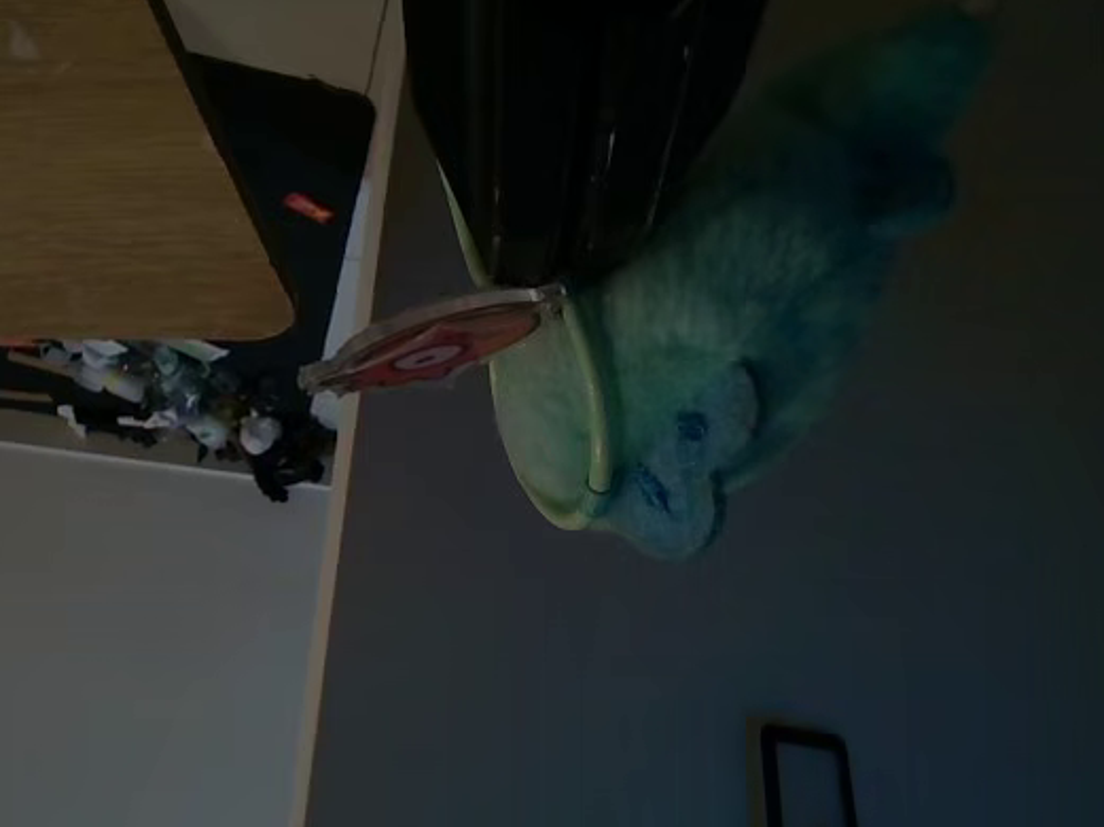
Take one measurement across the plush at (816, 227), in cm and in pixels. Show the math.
Real size ≈ 8.3 cm
Endpoints: (545, 509), (989, 50)
Apparent size = √((989 − 545)² + (509 − 50)²) = 639 px
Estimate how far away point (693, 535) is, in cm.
11.1
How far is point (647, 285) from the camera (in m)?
0.097
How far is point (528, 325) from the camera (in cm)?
10.9
